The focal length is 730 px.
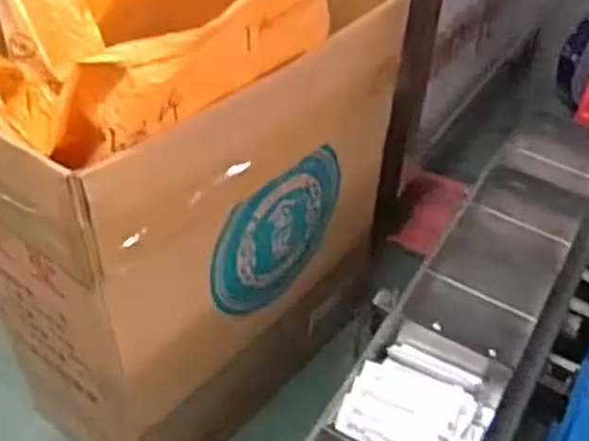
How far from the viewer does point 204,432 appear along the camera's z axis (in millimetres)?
1008

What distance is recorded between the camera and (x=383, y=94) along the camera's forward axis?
2.996 feet

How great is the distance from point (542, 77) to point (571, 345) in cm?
121.9

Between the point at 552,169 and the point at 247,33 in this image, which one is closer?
the point at 247,33

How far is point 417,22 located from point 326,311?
17.95 inches

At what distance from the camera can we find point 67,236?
63.8 centimetres

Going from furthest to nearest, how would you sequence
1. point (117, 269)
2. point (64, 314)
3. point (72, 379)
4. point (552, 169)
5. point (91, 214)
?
point (552, 169)
point (72, 379)
point (64, 314)
point (117, 269)
point (91, 214)

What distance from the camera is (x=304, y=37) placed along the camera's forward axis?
2.466ft

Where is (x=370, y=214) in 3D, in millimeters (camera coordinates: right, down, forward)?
(111, -9, 1065)

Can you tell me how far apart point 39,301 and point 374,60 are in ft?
1.49

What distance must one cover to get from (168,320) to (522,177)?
58.1 centimetres

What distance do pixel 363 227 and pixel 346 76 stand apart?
304 mm

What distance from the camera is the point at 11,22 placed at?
73.0cm

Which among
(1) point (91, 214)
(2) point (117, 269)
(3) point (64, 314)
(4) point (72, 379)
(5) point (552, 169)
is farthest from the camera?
(5) point (552, 169)

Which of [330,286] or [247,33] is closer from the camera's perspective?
[247,33]

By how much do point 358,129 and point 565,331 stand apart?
0.41 metres

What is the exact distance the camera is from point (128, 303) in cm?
70.8

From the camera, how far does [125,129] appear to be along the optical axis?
23.63 inches

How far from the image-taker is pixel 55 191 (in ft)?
2.00

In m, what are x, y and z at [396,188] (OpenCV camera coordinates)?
(0.176, -0.055, 1.247)

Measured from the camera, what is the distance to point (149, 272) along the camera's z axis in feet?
2.35

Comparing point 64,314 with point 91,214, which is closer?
point 91,214

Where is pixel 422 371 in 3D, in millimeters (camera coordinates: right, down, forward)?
(131, 155, 743)
